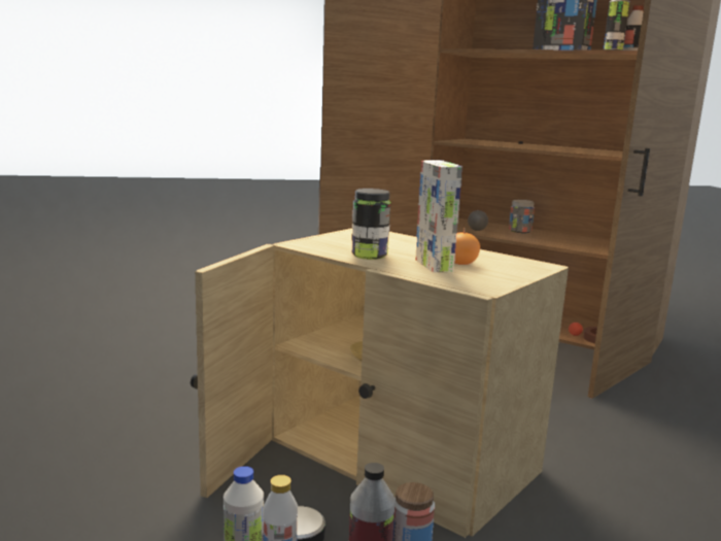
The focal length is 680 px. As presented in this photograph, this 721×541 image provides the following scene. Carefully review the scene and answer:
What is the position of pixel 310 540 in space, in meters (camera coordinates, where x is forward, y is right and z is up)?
(1.093, -0.081, -0.436)

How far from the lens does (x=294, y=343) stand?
4.610 ft

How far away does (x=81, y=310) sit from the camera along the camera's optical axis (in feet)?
7.280

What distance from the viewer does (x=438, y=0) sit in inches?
83.02

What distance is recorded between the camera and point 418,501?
103.8cm

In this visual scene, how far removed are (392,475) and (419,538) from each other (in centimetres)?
19.0

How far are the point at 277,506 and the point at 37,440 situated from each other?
66.9 cm

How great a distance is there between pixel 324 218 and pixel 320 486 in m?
1.052

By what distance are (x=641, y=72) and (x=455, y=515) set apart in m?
1.040

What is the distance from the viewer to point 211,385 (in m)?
1.197

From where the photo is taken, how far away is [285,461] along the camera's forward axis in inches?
53.96

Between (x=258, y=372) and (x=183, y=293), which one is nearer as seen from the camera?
(x=258, y=372)

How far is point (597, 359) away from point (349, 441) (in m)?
0.678

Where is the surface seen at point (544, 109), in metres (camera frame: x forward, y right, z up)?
(2.253, 0.606, 0.529)

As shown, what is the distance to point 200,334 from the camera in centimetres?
115.5

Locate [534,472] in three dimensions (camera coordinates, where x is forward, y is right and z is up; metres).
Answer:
(1.336, 0.343, -0.399)

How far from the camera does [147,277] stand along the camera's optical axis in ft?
8.617

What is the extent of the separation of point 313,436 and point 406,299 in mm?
474

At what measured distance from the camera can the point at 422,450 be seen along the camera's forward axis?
1.175 metres
